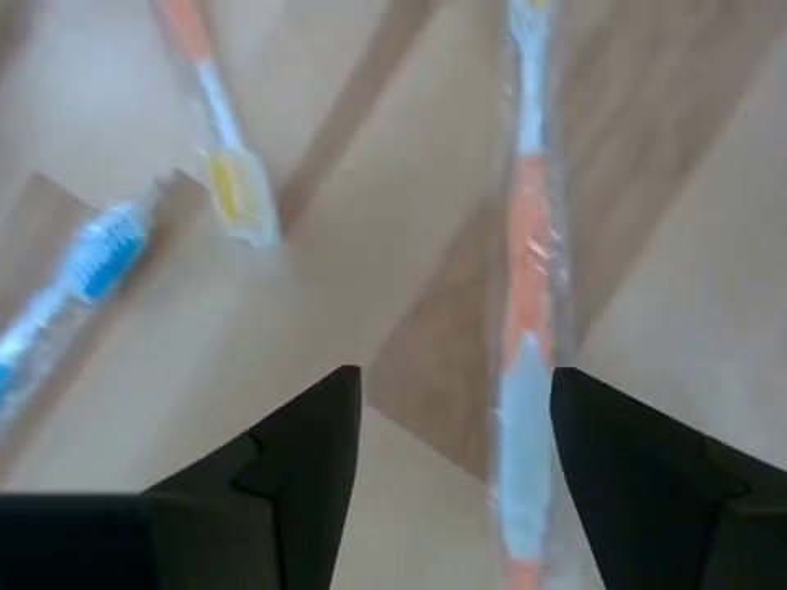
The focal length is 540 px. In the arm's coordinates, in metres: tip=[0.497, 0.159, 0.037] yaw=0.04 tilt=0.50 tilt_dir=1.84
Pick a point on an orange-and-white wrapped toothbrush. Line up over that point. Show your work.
Orange-and-white wrapped toothbrush: at (527, 312)
Going straight down, the gripper lands at: (462, 382)
Offset right in the picture ≈ 0.018 m
Offset up in the picture ≈ 0.020 m
Picture right, in the arm's axes = (cos(yaw), sin(yaw)) = (cos(0.04), sin(0.04)) = (0.999, 0.040)
Picture up, in the arm's axes = (-sin(yaw), cos(yaw)) = (-0.040, 0.999)
Move = offset right × picture right + offset up × picture up = 0.018 × (0.999, 0.040) + 0.020 × (-0.040, 0.999) = (0.017, 0.021) m
New position = tip + move = (0.497, 0.159) + (0.017, 0.021) = (0.514, 0.180) m
Distance to move = √(0.017² + 0.021²) = 0.027 m
Lined up before moving (within 0.02 m)? 0.027 ≥ 0.02, so no
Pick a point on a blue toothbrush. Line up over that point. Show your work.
Blue toothbrush: at (30, 354)
Going straight down, the gripper lands at: (462, 382)
Offset right in the picture ≈ -0.135 m
Offset up in the picture ≈ 0.007 m
Picture right, in the arm's axes = (cos(yaw), sin(yaw)) = (cos(0.04), sin(0.04)) = (0.999, 0.040)
Picture up, in the arm's axes = (-sin(yaw), cos(yaw)) = (-0.040, 0.999)
Move = offset right × picture right + offset up × picture up = -0.135 × (0.999, 0.040) + 0.007 × (-0.040, 0.999) = (-0.135, 0.002) m
New position = tip + move = (0.497, 0.159) + (-0.135, 0.002) = (0.362, 0.161) m
Distance to move = √((-0.135)² + 0.002²) = 0.135 m
Lined up before moving (within 0.02 m)? 0.135 ≥ 0.02, so no
